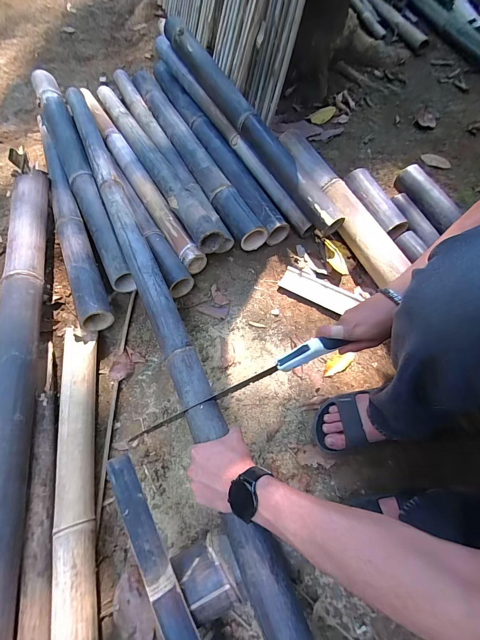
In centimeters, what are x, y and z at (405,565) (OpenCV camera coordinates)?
(13.9, 20.7, 24.7)

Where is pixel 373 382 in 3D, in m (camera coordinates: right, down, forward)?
(0.294, 0.138, 0.647)

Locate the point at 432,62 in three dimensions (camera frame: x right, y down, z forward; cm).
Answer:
(72.7, -97.2, 110.7)

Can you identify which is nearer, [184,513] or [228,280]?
[184,513]

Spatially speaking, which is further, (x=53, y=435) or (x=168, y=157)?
(x=168, y=157)

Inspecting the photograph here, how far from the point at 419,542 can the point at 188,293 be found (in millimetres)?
608

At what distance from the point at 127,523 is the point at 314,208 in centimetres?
74.6

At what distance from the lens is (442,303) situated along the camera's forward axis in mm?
236

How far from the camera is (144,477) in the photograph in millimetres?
562

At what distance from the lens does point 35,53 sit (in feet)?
4.59

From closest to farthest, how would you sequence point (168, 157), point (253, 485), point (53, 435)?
point (253, 485)
point (53, 435)
point (168, 157)

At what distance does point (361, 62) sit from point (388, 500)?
1.42 m

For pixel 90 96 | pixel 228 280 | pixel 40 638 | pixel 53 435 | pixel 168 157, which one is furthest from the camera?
pixel 90 96

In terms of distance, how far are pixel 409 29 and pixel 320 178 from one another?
37.04 inches

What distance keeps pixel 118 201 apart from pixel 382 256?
638mm

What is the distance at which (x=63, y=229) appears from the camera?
0.73 m

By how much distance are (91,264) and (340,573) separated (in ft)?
2.30

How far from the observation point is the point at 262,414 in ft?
2.03

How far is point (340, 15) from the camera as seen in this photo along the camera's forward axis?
95.2cm

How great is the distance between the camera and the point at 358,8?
125.7 cm

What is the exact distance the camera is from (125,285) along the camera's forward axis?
692mm

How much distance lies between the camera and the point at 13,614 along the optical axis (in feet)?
1.32

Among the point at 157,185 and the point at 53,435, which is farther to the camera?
the point at 157,185
